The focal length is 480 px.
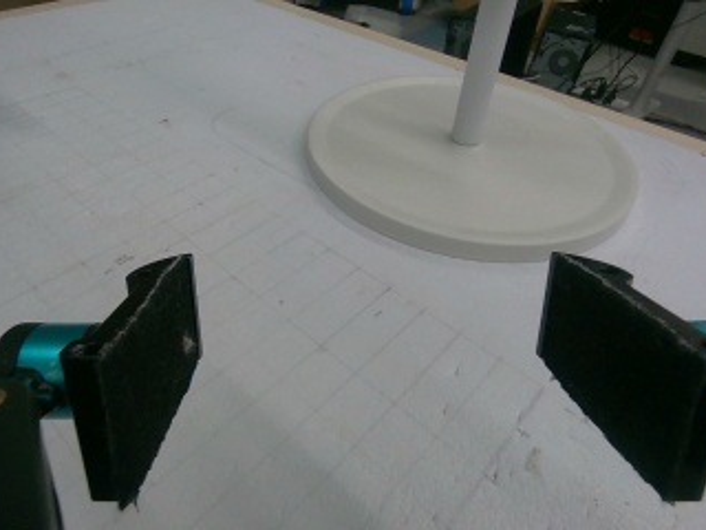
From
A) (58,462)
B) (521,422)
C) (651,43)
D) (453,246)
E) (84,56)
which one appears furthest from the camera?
(651,43)

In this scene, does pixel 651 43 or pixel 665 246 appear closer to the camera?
pixel 665 246

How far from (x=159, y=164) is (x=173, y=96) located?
3.95 inches

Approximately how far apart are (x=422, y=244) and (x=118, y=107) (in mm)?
256

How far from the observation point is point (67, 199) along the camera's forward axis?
0.262 metres

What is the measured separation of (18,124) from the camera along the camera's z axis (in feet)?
1.043

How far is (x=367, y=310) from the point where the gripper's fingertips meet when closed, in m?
0.109

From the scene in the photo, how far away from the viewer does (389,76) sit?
16.47 inches

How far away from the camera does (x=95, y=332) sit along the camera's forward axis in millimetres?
69

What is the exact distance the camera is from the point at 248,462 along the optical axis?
16.5 cm

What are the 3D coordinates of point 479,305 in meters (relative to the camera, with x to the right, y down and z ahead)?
(0.059, 0.019, 0.228)

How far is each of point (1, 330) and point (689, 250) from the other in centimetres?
34.3

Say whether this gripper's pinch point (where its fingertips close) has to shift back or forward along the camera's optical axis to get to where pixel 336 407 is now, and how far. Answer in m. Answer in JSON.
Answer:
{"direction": "forward", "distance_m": 0.070}

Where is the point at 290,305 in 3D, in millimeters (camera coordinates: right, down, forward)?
(-29, 19, 218)

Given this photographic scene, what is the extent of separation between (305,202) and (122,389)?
21.7 centimetres

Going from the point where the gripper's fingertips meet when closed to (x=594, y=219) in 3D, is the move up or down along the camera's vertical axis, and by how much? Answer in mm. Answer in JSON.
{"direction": "up", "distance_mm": 30}

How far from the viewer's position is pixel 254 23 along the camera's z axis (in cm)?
50.2

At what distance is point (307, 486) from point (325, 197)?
6.53 inches

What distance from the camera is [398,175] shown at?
28.3 cm

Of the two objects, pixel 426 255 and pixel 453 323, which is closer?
pixel 453 323

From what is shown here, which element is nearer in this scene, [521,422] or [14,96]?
[521,422]

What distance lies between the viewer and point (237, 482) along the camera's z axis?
159mm

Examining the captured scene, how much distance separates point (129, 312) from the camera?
0.075 metres

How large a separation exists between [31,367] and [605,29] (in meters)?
2.936

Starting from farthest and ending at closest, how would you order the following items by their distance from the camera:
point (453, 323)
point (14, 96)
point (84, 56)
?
point (84, 56)
point (14, 96)
point (453, 323)

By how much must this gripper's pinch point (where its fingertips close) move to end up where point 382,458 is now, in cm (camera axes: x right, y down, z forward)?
(0.9, 6.2, 5.8)

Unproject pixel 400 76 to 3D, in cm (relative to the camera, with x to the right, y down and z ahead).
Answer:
(4.0, -16.4, 41.9)
